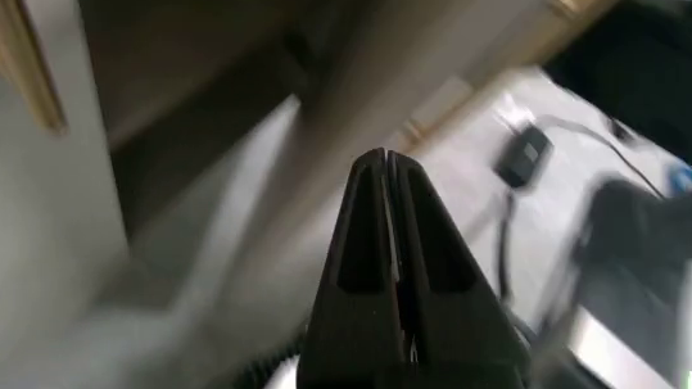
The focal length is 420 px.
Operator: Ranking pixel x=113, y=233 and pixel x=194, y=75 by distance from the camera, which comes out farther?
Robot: The more distant is pixel x=113, y=233.
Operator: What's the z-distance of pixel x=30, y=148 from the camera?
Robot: Somewhere near 22.0 cm.
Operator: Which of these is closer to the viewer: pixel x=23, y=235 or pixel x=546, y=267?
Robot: Pixel x=23, y=235, by the look of it.
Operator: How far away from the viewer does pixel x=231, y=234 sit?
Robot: The camera is 73.5 cm from pixel x=231, y=234.
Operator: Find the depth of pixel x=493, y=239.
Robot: Roughly 92.0 cm from the viewpoint.
